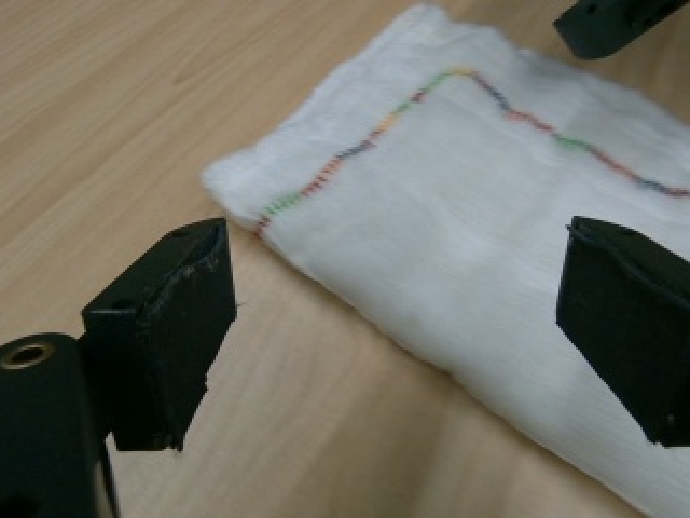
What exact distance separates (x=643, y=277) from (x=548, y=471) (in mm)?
83

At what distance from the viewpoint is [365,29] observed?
0.234 meters

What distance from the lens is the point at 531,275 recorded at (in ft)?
0.525

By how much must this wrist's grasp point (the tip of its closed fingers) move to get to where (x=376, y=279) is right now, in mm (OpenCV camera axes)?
(-4, 0, 48)

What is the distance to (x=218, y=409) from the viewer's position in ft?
0.485

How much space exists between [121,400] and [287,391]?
0.263 ft

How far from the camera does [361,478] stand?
0.135 meters

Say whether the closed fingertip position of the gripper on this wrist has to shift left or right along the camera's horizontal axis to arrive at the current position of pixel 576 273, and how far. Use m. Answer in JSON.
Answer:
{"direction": "right", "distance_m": 0.031}

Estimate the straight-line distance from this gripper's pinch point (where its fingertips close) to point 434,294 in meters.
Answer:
0.049

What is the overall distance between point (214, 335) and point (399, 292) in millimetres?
82

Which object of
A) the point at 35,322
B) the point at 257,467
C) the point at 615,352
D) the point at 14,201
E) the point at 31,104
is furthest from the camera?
the point at 31,104

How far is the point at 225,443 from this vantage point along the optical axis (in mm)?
143

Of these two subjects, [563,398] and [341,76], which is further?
[341,76]

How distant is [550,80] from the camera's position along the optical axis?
0.207 meters

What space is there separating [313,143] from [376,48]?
0.237 feet

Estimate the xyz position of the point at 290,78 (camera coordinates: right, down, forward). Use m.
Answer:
(-0.025, -0.084, 0.219)

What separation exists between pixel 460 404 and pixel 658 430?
75 mm

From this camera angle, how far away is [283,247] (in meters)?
0.167

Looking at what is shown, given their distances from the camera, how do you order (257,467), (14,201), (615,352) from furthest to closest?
(14,201)
(257,467)
(615,352)

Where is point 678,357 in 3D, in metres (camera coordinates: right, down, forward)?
(0.051, 0.015, 0.068)

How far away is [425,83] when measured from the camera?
20.2cm

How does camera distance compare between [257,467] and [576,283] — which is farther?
[257,467]

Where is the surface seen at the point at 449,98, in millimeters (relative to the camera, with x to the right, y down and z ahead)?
(44, -68, 196)

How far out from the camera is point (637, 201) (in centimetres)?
17.2

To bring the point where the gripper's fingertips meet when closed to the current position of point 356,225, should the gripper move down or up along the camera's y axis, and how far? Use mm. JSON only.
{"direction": "up", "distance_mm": 19}

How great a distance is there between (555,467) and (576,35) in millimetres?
136

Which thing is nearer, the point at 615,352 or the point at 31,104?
the point at 615,352
